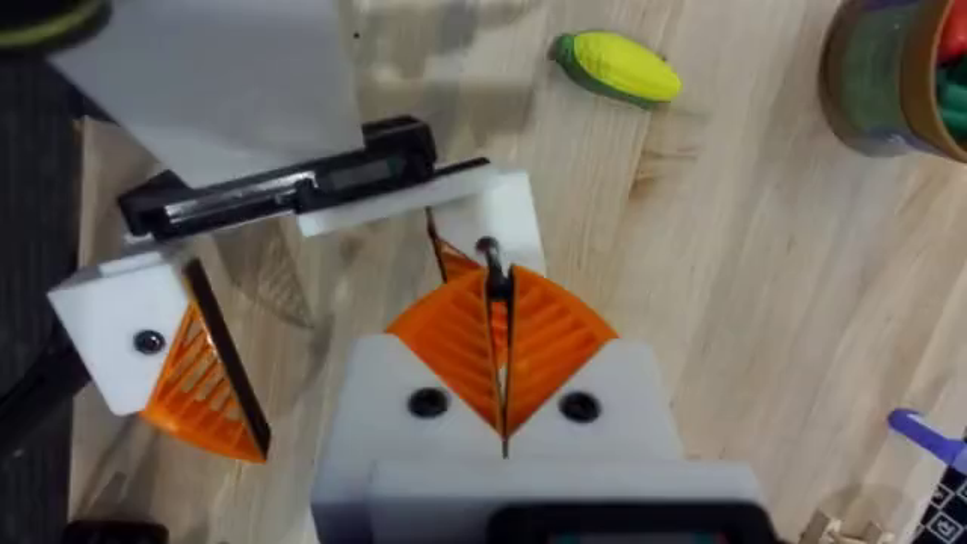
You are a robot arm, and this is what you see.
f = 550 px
(1) Figure out the length of the yellow vegetable at 618,68.
[A] 92 millimetres [B] 137 millimetres
Solution: [A]
(2) i need the depth for the yellow vegetable at 618,68
[A] 646 millimetres [B] 352 millimetres [C] 192 millimetres
Solution: [B]
